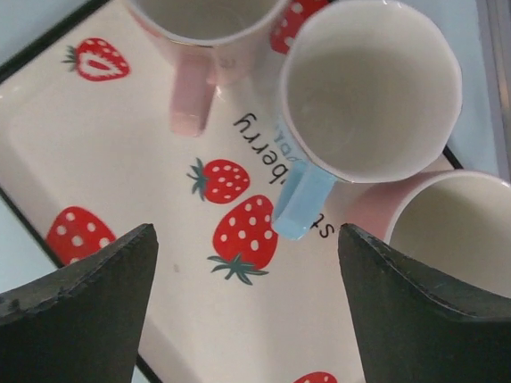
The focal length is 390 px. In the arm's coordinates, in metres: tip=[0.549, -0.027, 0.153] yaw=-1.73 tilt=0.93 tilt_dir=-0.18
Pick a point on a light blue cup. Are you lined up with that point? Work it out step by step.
Light blue cup: pixel (369, 76)
Spot straight below the gripper: (241, 220)
Gap right in the image ≈ 0.070 m
Gap up in the image ≈ 0.083 m
Image right, in the arm's axes = (cos(yaw), sin(yaw)) = (cos(-1.73), sin(-1.73)) = (-0.159, -0.987)
Image up, in the arm's axes = (-sin(yaw), cos(yaw)) = (0.987, -0.159)
Move = gap right × image right + gap up × image up = 0.070 × (-0.159, -0.987) + 0.083 × (0.987, -0.159) = (0.071, -0.082) m
New position = tip + move = (0.549, -0.027) + (0.071, -0.082) = (0.620, -0.109) m
Length of the move = √(0.071² + (-0.082)²) = 0.108 m
Lined up (within 0.02 m)? 0.108 ≥ 0.02, so no
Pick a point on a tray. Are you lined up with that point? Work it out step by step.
Tray: pixel (78, 154)
Spot straight below the gripper: (241, 220)
Gap right in the image ≈ -0.116 m
Gap up in the image ≈ 0.047 m
Image right, in the arm's axes = (cos(yaw), sin(yaw)) = (cos(-1.73), sin(-1.73)) = (-0.159, -0.987)
Image up, in the arm's axes = (-sin(yaw), cos(yaw)) = (0.987, -0.159)
Move = gap right × image right + gap up × image up = -0.116 × (-0.159, -0.987) + 0.047 × (0.987, -0.159) = (0.065, 0.107) m
New position = tip + move = (0.549, -0.027) + (0.065, 0.107) = (0.614, 0.080) m
Length of the move = √(0.065² + 0.107²) = 0.125 m
Lined up (within 0.02 m)? 0.125 ≥ 0.02, so no
